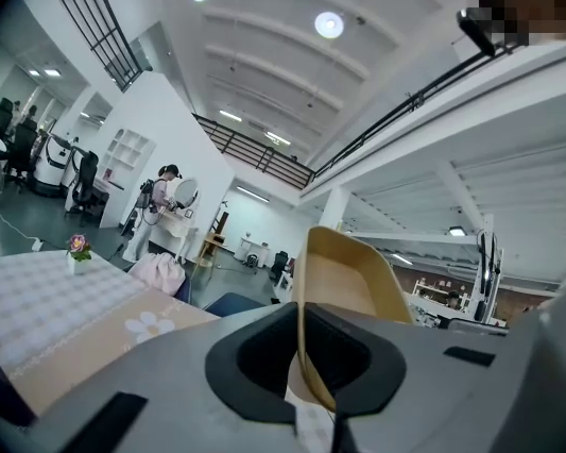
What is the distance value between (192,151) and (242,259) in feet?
11.546

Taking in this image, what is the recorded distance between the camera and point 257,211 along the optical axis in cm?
551.9

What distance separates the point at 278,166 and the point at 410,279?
18.504 ft

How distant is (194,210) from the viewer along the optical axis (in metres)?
2.900

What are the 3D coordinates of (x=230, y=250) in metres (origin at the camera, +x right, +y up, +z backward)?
(-1.774, -0.810, -5.333)

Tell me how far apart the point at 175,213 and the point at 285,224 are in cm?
363.6

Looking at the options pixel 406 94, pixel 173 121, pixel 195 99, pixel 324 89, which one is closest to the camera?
pixel 406 94

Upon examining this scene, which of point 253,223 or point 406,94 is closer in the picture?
point 406,94

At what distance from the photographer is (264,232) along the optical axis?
18.270 ft

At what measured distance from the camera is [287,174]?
4993 millimetres

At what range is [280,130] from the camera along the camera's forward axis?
6657mm

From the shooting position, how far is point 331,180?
289.6cm

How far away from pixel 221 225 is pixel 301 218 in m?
2.782

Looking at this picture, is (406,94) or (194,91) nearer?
(406,94)

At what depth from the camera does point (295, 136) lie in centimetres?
674.4

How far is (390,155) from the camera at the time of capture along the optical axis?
1.441 metres

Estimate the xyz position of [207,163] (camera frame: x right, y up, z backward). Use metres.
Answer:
(-1.507, 1.247, -2.939)
